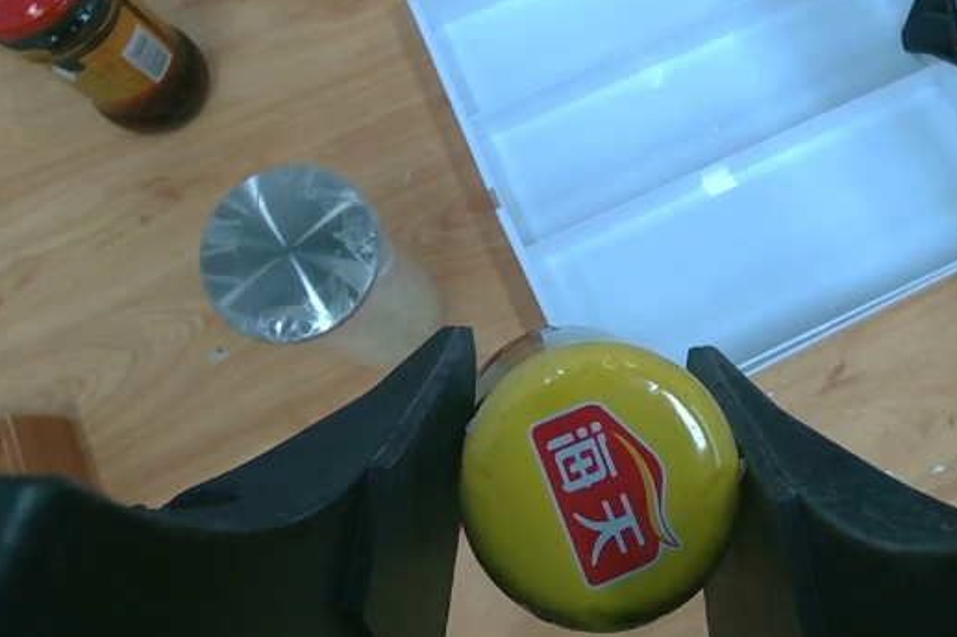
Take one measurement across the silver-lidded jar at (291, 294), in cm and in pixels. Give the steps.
Actual size ≈ 6.3 cm
Opposite edges: (243, 332), (380, 224)
Size in pixels = √((380 - 243)² + (332 - 224)²) = 174 px
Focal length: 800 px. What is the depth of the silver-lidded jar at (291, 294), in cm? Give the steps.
Depth = focal length · actual size / size in pixels = 800 · 6.3 / 174 = 29.0 cm
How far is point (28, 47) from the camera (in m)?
0.364
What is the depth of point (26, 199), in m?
0.468
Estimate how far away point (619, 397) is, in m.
0.095
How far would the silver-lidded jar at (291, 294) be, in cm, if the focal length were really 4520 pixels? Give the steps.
Depth = focal length · actual size / size in pixels = 4520 · 6.3 / 174 = 163.7 cm
